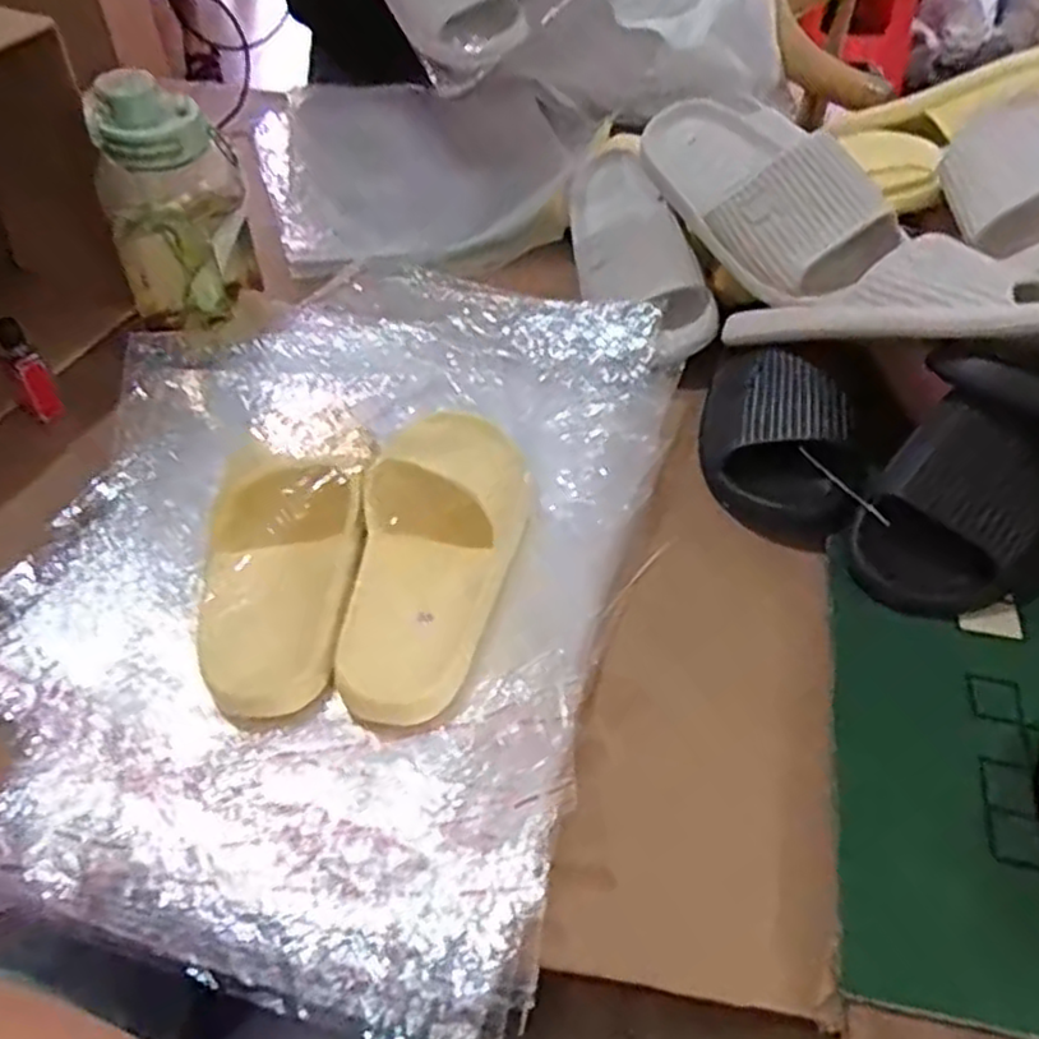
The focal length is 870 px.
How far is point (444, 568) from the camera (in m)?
0.517
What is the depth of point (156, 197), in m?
0.653
